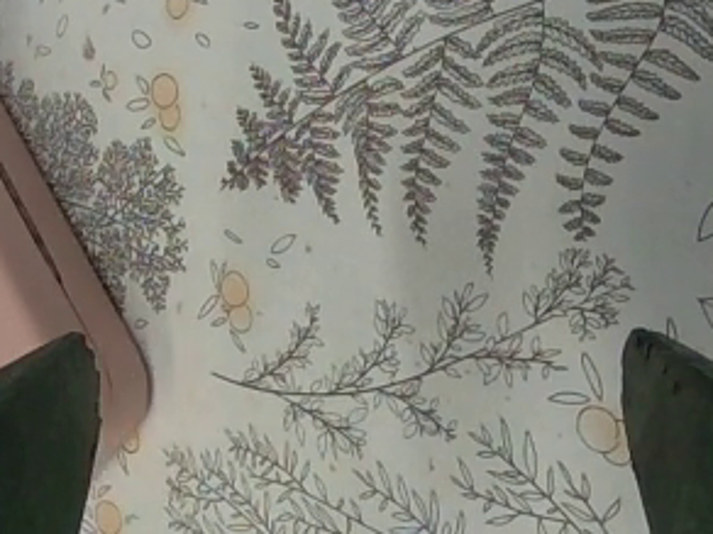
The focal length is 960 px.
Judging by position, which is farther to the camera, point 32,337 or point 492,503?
point 32,337

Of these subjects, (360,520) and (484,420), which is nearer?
(484,420)

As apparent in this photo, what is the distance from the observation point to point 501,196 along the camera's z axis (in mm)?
201

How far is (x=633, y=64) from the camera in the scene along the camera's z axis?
0.18 m

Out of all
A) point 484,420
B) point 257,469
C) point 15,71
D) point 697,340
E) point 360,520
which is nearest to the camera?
point 697,340

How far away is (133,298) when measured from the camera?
28.1cm

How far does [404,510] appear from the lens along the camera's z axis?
225mm

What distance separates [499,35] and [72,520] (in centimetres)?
12.6

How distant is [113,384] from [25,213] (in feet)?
0.20

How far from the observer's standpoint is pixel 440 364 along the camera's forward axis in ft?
0.70

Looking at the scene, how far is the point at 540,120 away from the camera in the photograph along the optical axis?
194mm

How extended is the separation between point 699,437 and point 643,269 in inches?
2.83

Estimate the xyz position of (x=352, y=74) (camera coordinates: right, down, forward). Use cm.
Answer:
(-0.1, -4.5, 22.4)

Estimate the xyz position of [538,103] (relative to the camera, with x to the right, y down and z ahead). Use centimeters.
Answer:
(3.7, -3.3, 19.4)

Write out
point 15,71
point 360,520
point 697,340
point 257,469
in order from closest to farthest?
point 697,340 < point 360,520 < point 257,469 < point 15,71

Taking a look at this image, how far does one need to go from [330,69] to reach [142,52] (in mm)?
70

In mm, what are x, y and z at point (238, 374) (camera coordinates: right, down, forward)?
(-31, 28, 256)

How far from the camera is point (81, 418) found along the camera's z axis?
0.460 ft

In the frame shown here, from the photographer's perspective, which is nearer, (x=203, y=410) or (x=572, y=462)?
(x=572, y=462)

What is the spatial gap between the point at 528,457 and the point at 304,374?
64 millimetres

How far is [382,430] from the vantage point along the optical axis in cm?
22.7

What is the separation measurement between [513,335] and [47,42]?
18.2cm

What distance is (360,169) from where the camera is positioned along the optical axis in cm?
22.5
